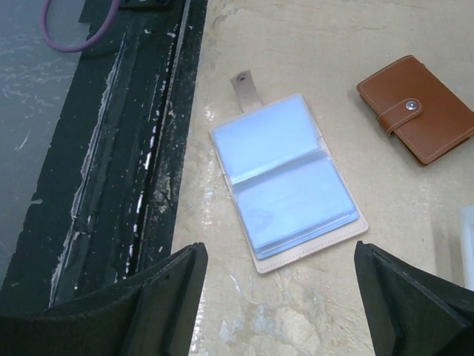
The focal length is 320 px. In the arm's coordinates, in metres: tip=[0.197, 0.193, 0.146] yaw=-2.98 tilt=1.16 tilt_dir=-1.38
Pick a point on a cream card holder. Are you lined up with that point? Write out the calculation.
Cream card holder: at (299, 213)
Going straight down, the gripper lands at: (293, 266)
Gap right in the image ≈ 0.006 m
Gap up in the image ≈ 0.046 m
Image right, in the arm's axes = (cos(yaw), sin(yaw)) = (cos(-2.98), sin(-2.98)) = (-0.987, -0.161)
Image up, in the arm's axes = (-sin(yaw), cos(yaw)) = (0.161, -0.987)
Move = gap right · image right + gap up · image up = 0.006 · (-0.987, -0.161) + 0.046 · (0.161, -0.987) = (0.001, -0.046) m
New position = tip + move = (0.197, 0.193) + (0.001, -0.046) = (0.198, 0.147) m
Distance to move = √(0.001² + (-0.046)²) = 0.046 m
Lined up (within 0.02 m)? 0.046 ≥ 0.02, so no
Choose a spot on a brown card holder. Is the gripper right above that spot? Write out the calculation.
Brown card holder: at (421, 111)
Going straight down, the gripper lands at: (293, 266)
Gap right in the image ≈ 0.122 m
Gap up in the image ≈ 0.137 m
Image right, in the arm's axes = (cos(yaw), sin(yaw)) = (cos(-2.98), sin(-2.98)) = (-0.987, -0.161)
Image up, in the arm's axes = (-sin(yaw), cos(yaw)) = (0.161, -0.987)
Move = gap right · image right + gap up · image up = 0.122 · (-0.987, -0.161) + 0.137 · (0.161, -0.987) = (-0.098, -0.155) m
New position = tip + move = (0.197, 0.193) + (-0.098, -0.155) = (0.099, 0.038) m
Distance to move = √((-0.098)² + (-0.155)²) = 0.183 m
Lined up (within 0.02 m)? 0.183 ≥ 0.02, so no
